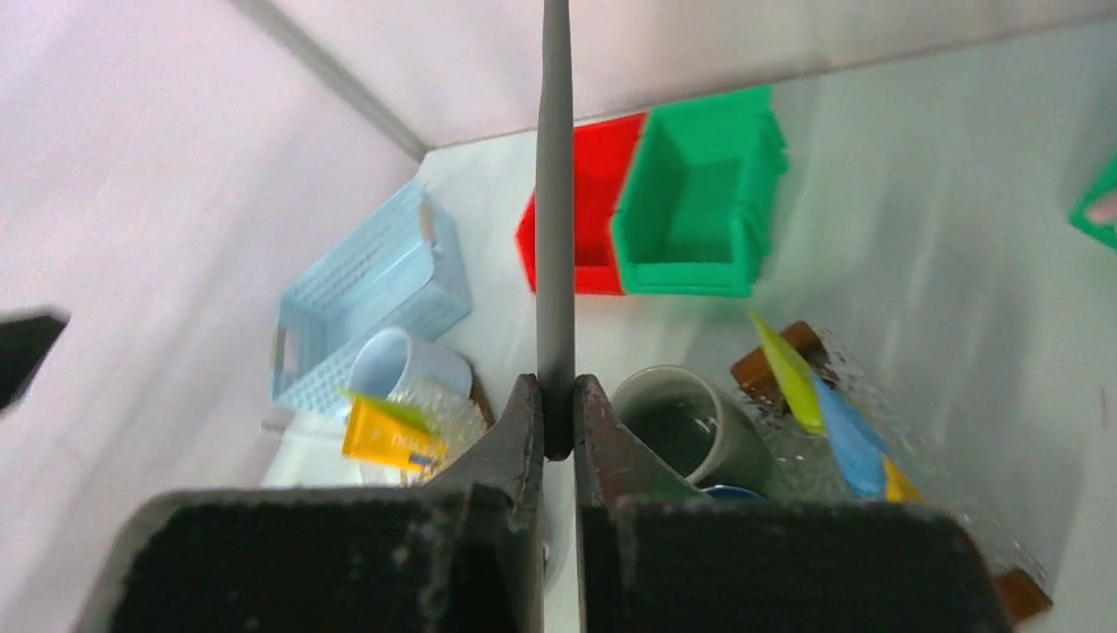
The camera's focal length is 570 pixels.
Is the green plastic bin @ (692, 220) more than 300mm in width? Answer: No.
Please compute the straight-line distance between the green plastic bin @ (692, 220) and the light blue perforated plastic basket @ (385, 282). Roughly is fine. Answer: That's roughly 49cm.
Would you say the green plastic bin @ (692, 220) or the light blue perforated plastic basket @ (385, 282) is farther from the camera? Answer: That would be the light blue perforated plastic basket.
